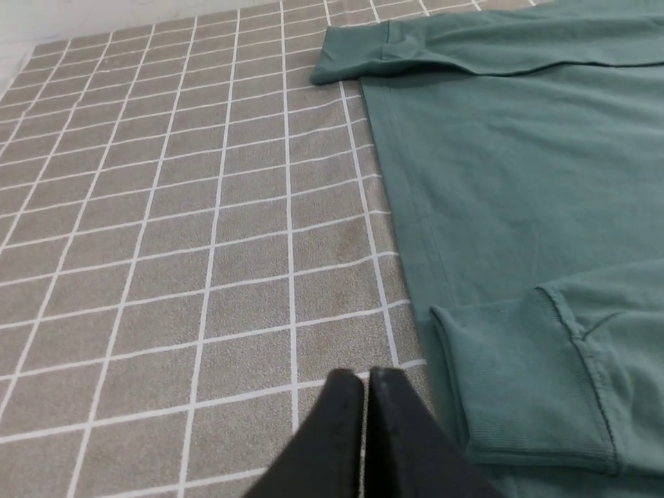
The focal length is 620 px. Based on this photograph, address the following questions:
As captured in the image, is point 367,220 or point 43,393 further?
point 367,220

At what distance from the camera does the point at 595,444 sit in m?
0.23

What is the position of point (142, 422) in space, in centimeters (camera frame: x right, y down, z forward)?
(-8.4, 7.7, 27.9)

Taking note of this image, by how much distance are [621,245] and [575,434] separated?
0.12 metres

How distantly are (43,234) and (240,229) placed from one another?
13.3 centimetres

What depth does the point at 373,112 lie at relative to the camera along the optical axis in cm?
46.9

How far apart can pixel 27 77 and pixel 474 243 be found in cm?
50.1

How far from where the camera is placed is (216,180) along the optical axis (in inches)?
16.93

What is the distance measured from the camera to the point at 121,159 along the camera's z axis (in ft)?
1.55

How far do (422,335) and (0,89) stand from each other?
52.0 cm

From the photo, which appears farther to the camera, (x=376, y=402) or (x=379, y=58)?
(x=379, y=58)

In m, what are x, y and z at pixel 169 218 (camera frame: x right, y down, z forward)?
(-0.103, -0.019, 0.401)

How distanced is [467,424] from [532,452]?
0.03 metres

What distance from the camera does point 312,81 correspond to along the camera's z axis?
1.713 ft

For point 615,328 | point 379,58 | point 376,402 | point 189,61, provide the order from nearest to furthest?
point 376,402 → point 615,328 → point 379,58 → point 189,61

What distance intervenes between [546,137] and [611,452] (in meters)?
0.23

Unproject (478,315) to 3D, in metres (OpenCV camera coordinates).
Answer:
(0.070, 0.032, 0.294)

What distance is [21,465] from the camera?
27.2 cm

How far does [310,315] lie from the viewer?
315 millimetres

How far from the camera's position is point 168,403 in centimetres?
28.5

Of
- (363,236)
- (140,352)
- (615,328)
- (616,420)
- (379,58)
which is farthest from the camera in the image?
(379,58)

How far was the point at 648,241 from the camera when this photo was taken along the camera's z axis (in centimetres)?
31.6

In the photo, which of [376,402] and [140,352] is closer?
[376,402]
